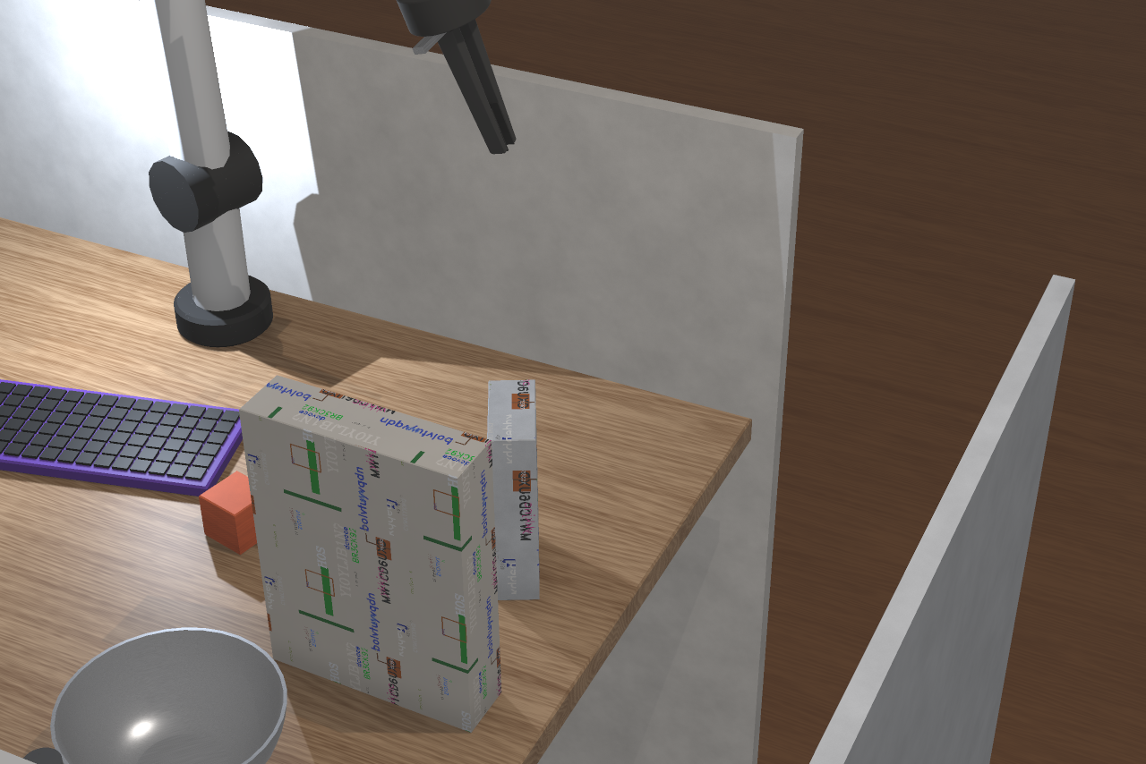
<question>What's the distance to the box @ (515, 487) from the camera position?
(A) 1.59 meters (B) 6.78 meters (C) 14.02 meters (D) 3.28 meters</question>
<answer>A</answer>
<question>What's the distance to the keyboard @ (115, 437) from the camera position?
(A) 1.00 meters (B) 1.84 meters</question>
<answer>B</answer>
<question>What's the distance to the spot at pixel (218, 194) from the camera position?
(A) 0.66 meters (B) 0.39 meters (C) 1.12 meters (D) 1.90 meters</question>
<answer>D</answer>
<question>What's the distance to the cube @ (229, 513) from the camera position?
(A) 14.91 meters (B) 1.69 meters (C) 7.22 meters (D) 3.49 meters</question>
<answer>B</answer>
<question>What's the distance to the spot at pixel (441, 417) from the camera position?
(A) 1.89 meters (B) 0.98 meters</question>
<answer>A</answer>
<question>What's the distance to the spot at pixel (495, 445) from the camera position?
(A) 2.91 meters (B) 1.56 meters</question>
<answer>B</answer>
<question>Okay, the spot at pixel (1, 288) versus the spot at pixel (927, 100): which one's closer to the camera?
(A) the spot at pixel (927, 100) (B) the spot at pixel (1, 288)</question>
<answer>B</answer>
